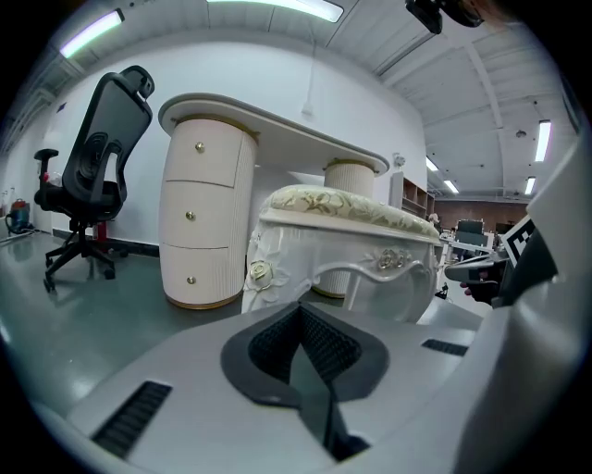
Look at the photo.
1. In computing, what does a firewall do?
A firewall monitors network traffic and blocks connections that its rules don't allow.
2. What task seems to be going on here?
The gripper is facing some pale furniture and isn't holding anything, so the exact task isn't clear.
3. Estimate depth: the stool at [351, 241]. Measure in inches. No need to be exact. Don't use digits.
Six inches
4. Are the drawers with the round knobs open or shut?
The drawers are shut.
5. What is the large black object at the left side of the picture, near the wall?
It is a black office chair on wheels.
